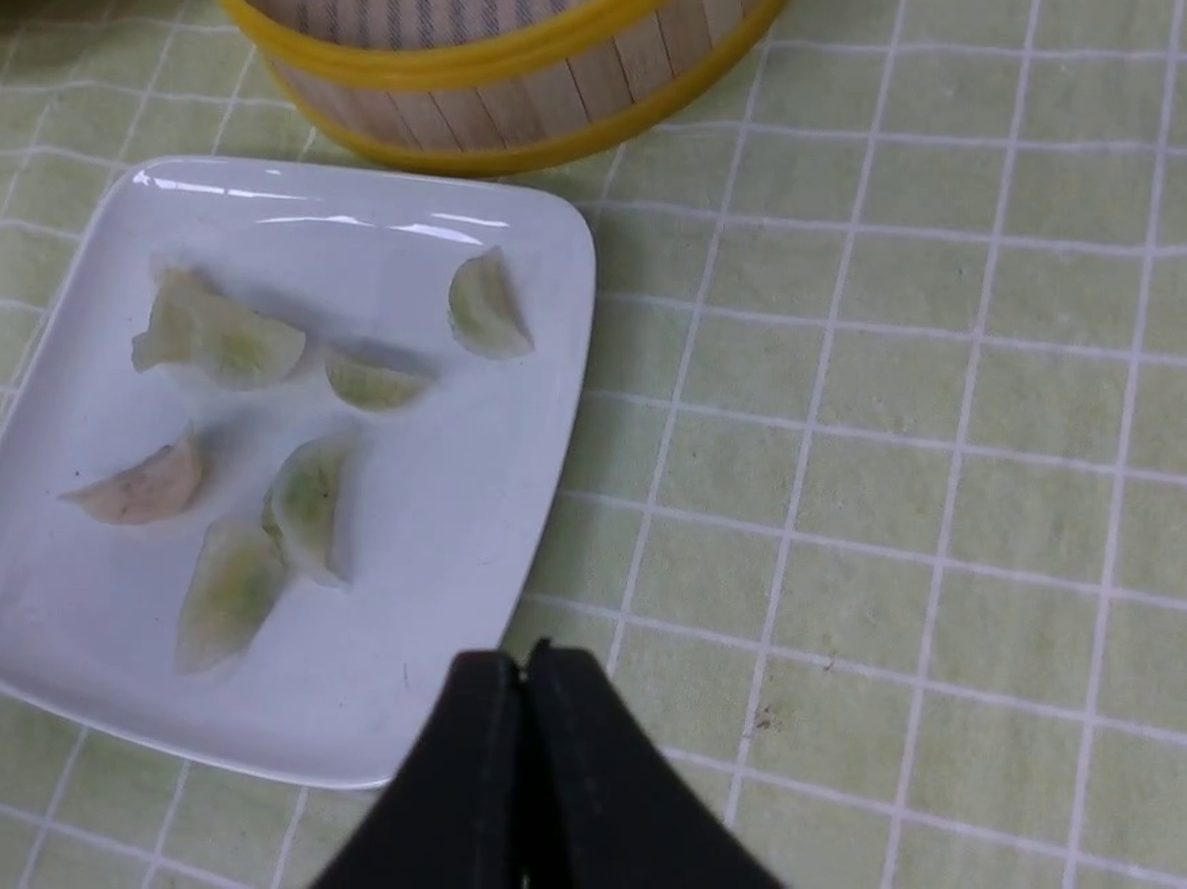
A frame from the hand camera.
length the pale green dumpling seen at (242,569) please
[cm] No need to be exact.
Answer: 5 centimetres or so.
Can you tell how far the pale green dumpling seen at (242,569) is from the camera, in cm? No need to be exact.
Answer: Looks like 44 centimetres.
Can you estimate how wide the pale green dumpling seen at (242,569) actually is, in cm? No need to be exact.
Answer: Around 3 centimetres across.
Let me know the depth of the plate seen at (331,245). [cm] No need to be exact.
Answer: Somewhere near 51 centimetres.
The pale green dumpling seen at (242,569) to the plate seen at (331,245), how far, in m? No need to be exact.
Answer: 0.14 metres or so.
